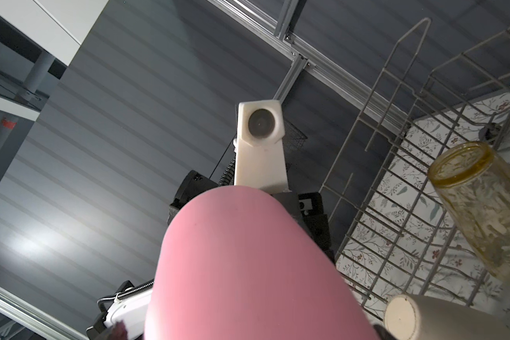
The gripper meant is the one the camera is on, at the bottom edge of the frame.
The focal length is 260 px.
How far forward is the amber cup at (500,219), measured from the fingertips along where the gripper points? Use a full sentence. Depth-wise, along the approach, the amber cup at (500,219) lies in front of the fingers by 0.160 meters.
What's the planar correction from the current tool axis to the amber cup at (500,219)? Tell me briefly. The gripper should go 0.249 meters right and 0.053 meters down.
